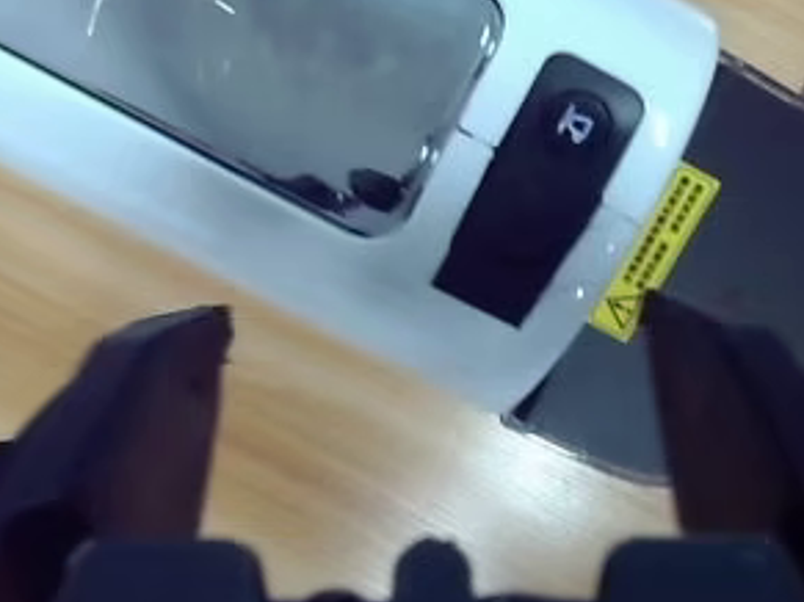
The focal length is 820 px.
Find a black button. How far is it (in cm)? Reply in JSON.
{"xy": [578, 122], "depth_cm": 14.5}
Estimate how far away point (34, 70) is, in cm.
15.0
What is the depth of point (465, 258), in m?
0.151
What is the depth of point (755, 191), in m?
0.199
